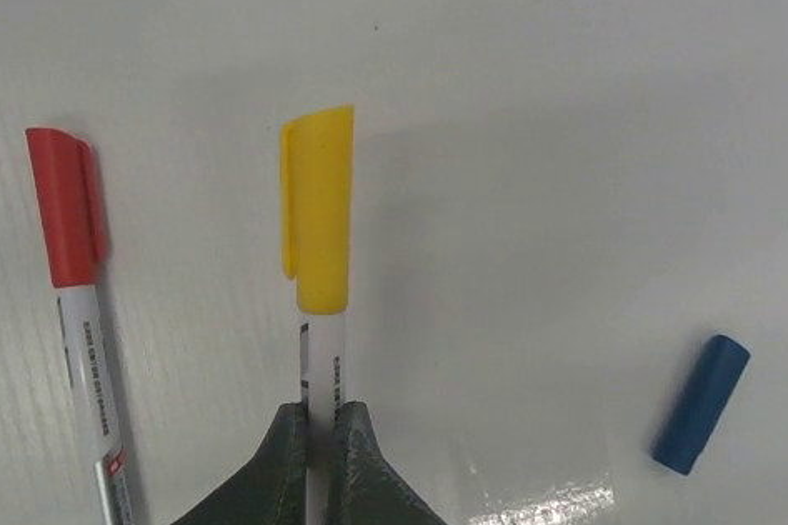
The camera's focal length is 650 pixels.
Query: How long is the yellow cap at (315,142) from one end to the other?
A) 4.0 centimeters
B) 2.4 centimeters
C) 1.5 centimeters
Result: A
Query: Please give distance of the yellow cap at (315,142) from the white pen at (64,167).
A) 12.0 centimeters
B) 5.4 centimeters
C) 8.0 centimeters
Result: C
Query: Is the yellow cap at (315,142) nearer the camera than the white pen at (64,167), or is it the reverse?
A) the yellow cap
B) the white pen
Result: A
